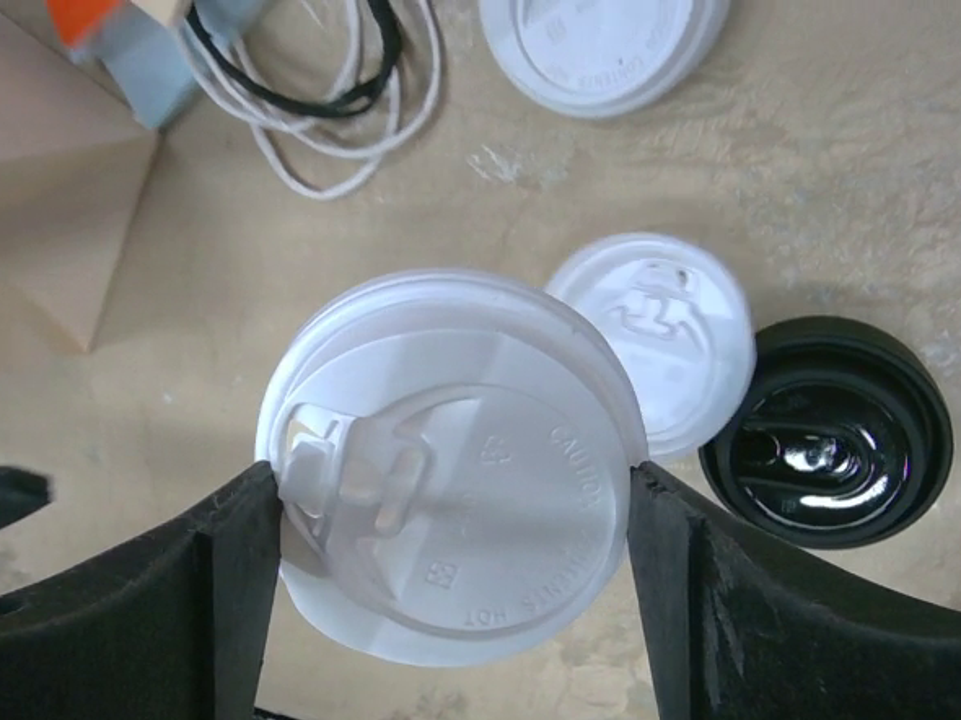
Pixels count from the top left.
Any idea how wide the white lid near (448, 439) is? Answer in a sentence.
It's about 73 mm across.
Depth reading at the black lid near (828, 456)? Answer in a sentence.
The depth is 260 mm.
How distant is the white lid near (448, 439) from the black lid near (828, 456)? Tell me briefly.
Best guess: 185 mm.
